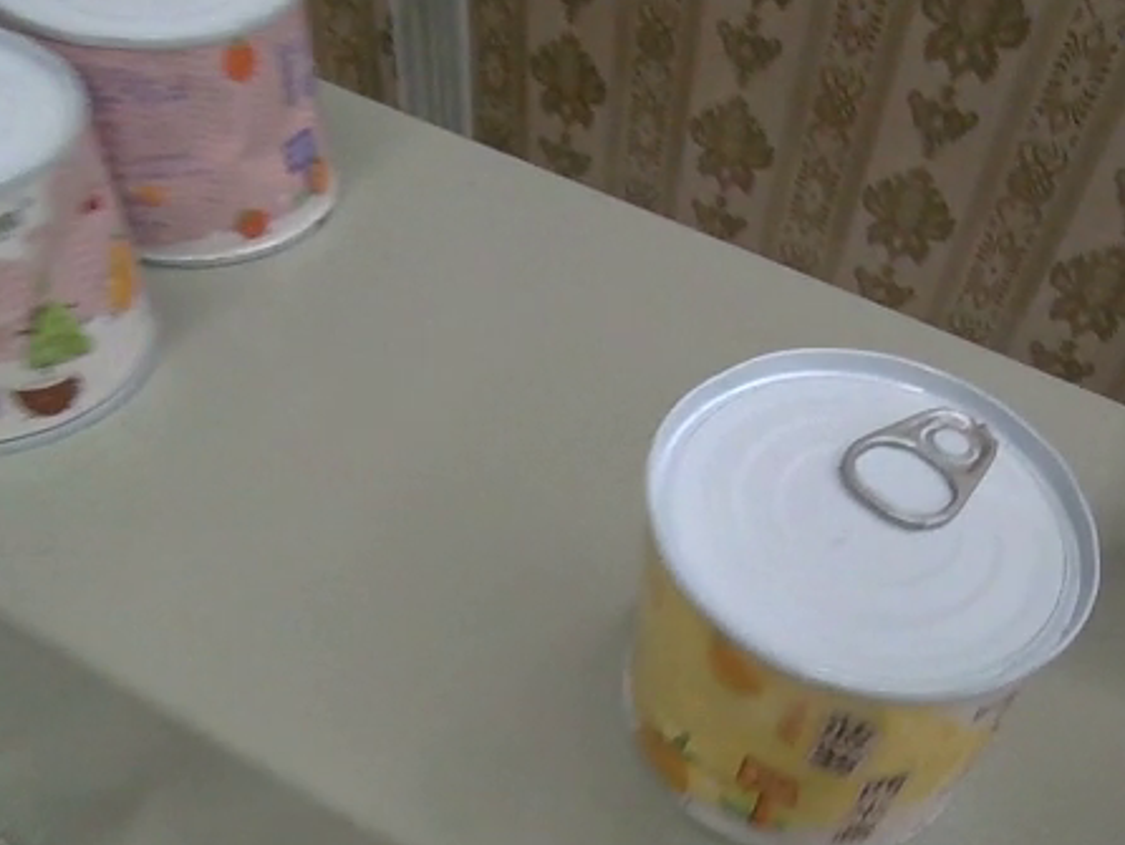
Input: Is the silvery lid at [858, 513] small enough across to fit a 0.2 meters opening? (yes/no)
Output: yes
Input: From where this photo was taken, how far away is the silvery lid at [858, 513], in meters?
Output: 0.160
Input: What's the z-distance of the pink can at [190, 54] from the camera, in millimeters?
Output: 230
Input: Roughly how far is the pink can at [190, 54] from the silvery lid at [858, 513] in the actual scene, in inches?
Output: 7.7
